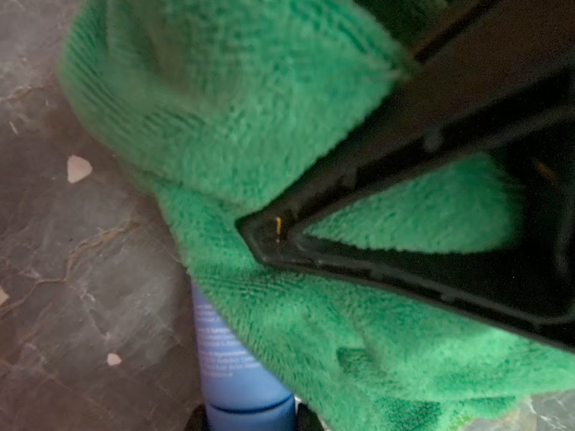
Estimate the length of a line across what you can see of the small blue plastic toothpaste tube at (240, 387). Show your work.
True size ~ 2.3 cm
Opposite edges: (202, 392), (281, 383)
Size in pixels = sqrt((281 - 202)**2 + (392 - 383)**2) = 80 px
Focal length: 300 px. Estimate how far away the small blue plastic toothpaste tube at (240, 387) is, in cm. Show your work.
Depth = focal length * true size / size in pixels = 300 * 2.3 / 80 = 8.6 cm
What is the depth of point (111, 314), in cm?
10.6
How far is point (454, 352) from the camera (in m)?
0.08
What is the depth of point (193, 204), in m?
0.08
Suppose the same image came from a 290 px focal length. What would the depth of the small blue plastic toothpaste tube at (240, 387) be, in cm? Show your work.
Depth = focal length * true size / size in pixels = 290 * 2.3 / 80 = 8.3 cm
